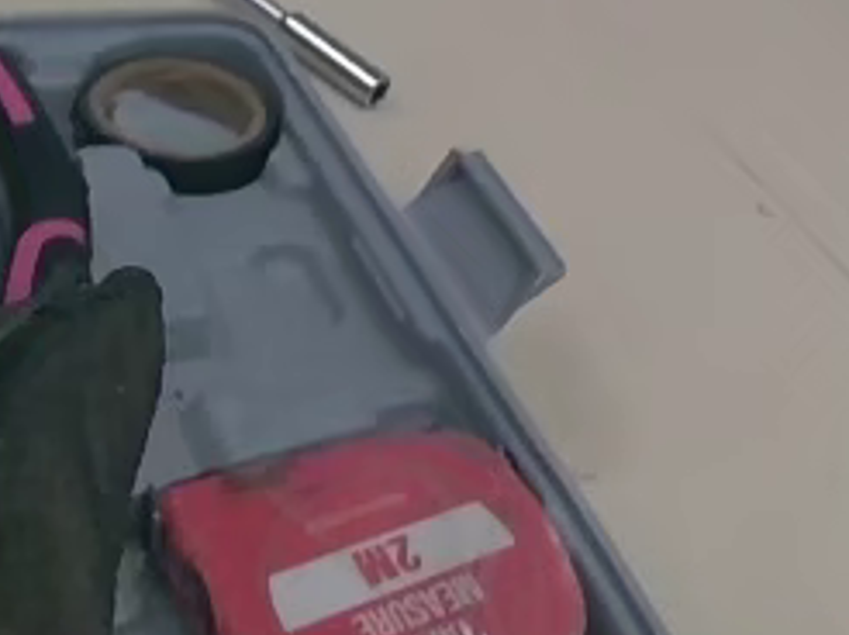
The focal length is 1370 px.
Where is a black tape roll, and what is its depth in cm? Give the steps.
Location: (239, 101)
Opposite edges: (84, 89), (271, 151)
Size in the image = sqrt((271 - 84)^2 + (151 - 89)^2) = 197 px
Real size ≈ 4.2 cm
Depth = focal length * real size / size in the image = 1370 * 4.2 / 197 = 29.2 cm
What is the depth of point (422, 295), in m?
0.262
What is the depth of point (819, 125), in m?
0.398
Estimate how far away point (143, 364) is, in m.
0.097
